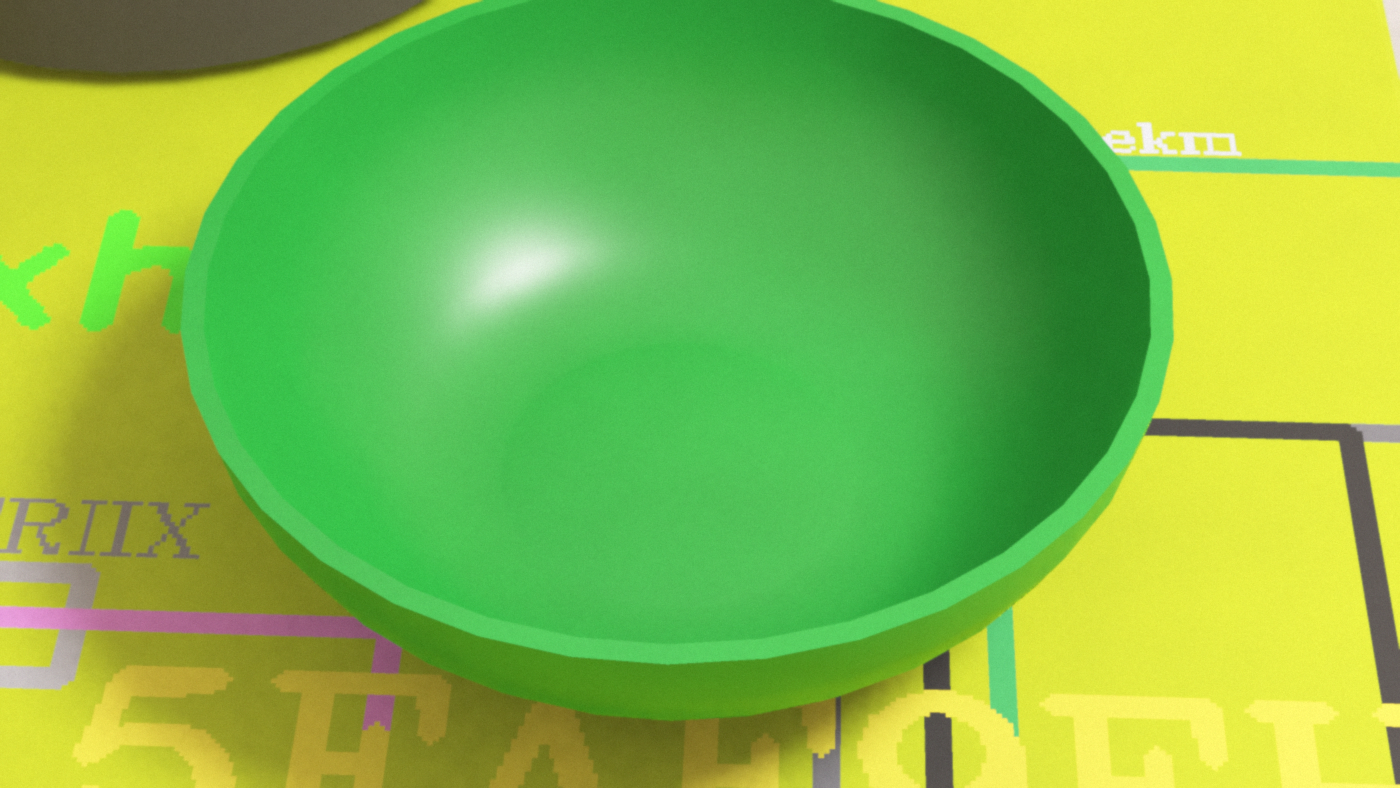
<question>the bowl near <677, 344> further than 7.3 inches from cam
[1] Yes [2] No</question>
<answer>[1] Yes</answer>
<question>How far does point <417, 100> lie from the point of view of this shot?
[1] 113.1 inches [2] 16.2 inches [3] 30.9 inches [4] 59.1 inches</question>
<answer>[2] 16.2 inches</answer>
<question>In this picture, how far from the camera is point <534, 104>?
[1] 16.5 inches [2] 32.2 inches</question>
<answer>[1] 16.5 inches</answer>
